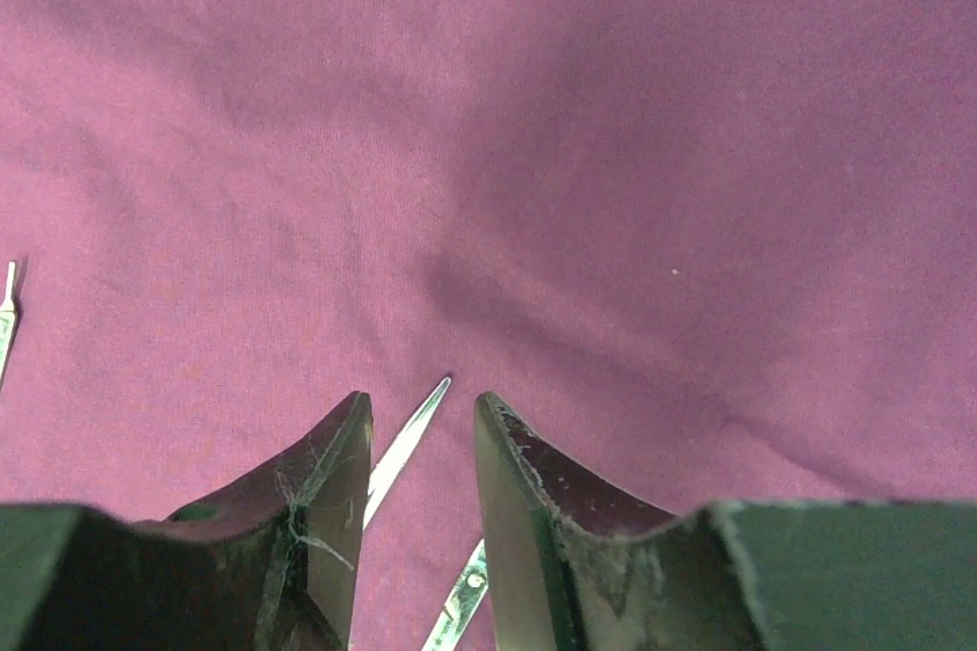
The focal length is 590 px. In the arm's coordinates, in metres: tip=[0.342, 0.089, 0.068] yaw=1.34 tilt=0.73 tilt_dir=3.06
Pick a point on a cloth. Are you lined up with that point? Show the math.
Cloth: at (628, 206)
Going straight down, the gripper lands at: (447, 357)
Error right in the image ≈ 0.061 m
Error up in the image ≈ 0.052 m
Image right, in the arm's axes = (cos(yaw), sin(yaw)) = (cos(1.34), sin(1.34)) = (0.229, 0.973)
Image up, in the arm's axes = (-sin(yaw), cos(yaw)) = (-0.973, 0.229)
Move = error right * image right + error up * image up = 0.061 * (0.229, 0.973) + 0.052 * (-0.973, 0.229) = (-0.037, 0.071) m
Goal = tip + move = (0.342, 0.089) + (-0.037, 0.071) = (0.305, 0.160) m
Distance to move = sqrt((-0.037)^2 + 0.071^2) = 0.080 m
Lined up (within 0.02 m)? 0.080 >= 0.02, so no
